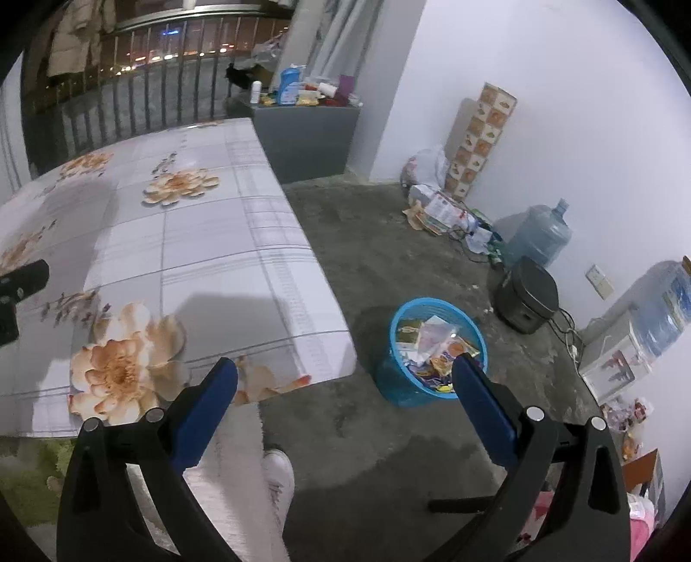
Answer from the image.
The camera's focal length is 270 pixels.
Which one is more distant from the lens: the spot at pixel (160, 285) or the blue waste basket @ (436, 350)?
The blue waste basket @ (436, 350)

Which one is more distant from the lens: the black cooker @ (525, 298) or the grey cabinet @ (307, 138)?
The grey cabinet

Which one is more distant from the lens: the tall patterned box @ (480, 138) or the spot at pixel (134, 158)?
The tall patterned box @ (480, 138)

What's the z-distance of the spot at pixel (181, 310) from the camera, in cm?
Around 19.0 cm

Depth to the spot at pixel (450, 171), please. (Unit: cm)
Around 139.3 cm

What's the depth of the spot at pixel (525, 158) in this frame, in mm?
Around 1062 mm

